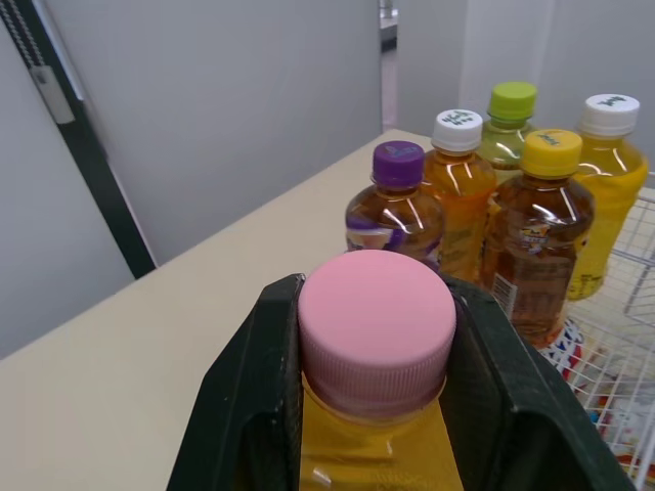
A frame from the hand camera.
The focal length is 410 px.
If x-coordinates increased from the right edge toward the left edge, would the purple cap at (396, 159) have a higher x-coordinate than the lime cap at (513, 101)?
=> Yes
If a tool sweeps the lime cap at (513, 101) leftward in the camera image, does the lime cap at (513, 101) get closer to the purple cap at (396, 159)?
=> Yes
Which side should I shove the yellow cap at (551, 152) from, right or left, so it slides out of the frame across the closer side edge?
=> Left
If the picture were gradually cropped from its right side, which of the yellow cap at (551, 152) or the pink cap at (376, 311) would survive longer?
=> The pink cap
